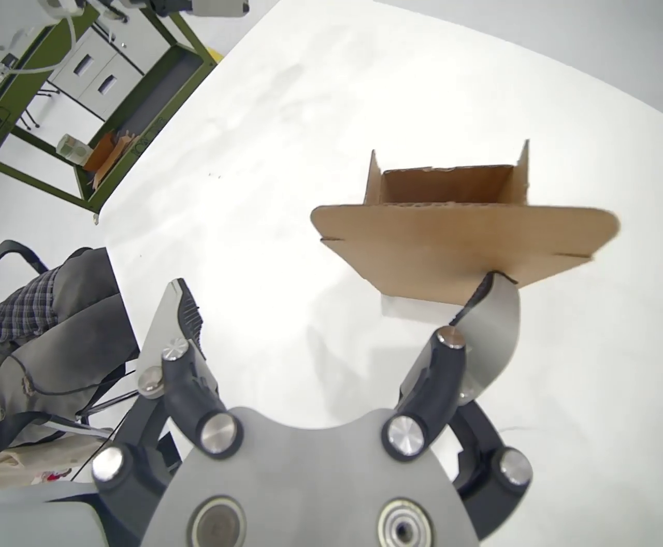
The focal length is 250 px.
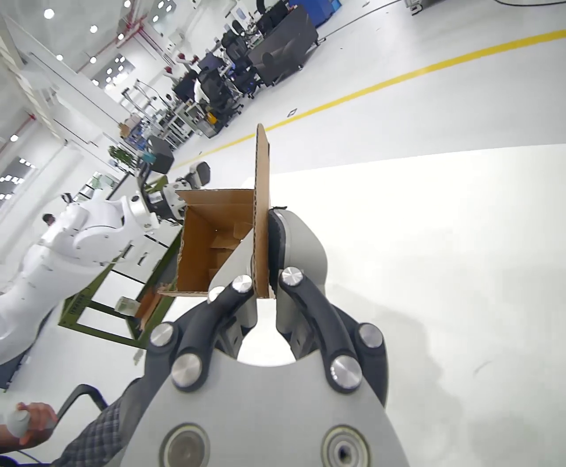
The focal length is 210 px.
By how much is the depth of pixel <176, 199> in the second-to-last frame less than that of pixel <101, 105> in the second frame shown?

3.297 m.

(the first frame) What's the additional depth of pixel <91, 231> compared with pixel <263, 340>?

Approximately 1.227 m.

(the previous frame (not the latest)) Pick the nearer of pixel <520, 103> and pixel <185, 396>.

Pixel <185, 396>.

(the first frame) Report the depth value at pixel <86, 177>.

Approximately 0.799 m.

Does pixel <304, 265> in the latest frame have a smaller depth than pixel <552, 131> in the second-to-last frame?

Yep.

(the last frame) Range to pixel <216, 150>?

Approximately 3.318 m.

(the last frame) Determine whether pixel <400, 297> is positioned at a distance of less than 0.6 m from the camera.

Yep.

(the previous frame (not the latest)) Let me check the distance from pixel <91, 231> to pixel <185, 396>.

Approximately 2.059 m.

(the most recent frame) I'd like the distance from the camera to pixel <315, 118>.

Approximately 2.001 m.

